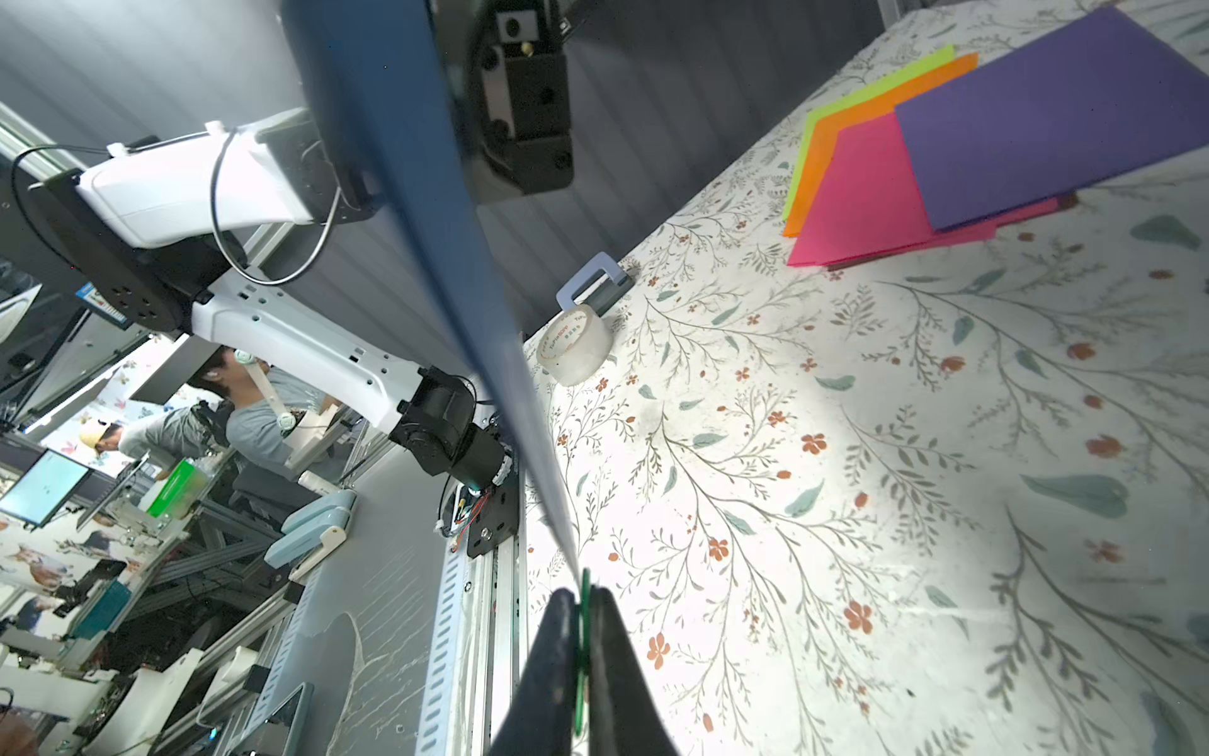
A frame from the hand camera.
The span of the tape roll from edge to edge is 9.0 cm.
